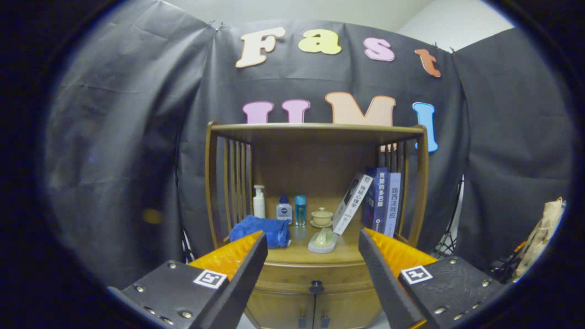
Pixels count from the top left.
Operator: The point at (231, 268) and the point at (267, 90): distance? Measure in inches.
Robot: 33.6 inches
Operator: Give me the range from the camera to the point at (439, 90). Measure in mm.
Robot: 729 millimeters
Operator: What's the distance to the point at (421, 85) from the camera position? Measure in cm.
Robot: 73.9 centimeters
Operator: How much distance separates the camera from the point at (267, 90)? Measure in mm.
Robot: 791 millimeters
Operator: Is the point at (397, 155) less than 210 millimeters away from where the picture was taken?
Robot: No
